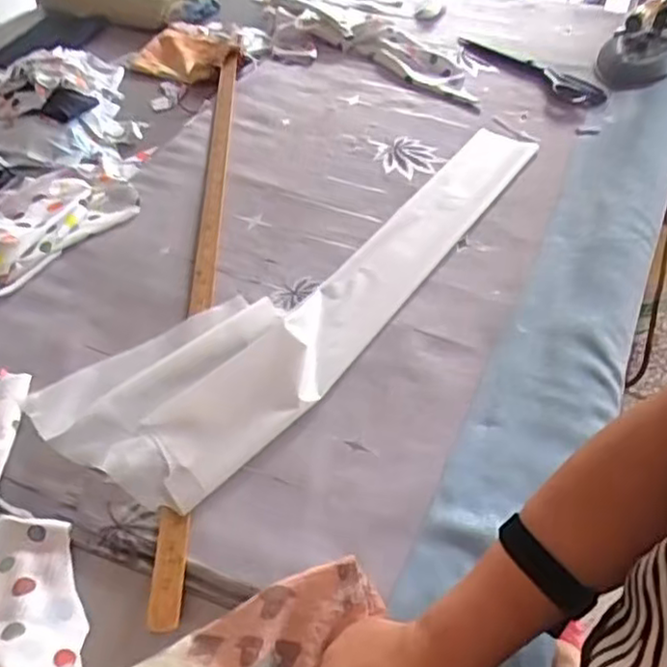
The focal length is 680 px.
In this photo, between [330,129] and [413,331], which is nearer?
[413,331]

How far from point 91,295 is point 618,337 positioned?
0.616m

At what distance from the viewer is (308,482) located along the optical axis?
0.634m

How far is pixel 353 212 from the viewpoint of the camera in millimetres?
929

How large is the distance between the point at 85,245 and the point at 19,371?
19.7 centimetres

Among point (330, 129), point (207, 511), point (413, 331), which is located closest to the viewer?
point (207, 511)

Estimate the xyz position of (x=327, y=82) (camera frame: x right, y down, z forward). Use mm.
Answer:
(-11, -446, 1203)

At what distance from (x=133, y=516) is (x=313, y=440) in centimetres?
18.0

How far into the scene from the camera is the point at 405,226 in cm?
90.2

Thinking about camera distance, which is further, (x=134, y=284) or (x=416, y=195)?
(x=416, y=195)

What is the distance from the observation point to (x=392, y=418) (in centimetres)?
68.5

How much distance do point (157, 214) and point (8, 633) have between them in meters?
0.542

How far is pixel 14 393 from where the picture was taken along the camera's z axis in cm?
69.1

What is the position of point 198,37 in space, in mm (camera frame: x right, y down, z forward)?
(-259, -567, 1296)

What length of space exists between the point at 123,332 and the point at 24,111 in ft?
1.562

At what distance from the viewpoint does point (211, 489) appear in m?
0.622

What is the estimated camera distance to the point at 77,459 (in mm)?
638

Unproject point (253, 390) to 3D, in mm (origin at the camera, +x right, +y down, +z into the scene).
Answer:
(-82, 58, 689)

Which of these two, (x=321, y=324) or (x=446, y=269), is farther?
(x=446, y=269)

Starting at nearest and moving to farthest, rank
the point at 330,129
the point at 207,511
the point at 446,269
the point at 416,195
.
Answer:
the point at 207,511, the point at 446,269, the point at 416,195, the point at 330,129

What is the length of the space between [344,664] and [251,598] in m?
0.130

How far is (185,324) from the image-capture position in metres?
0.769

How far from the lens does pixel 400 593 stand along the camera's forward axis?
562 millimetres
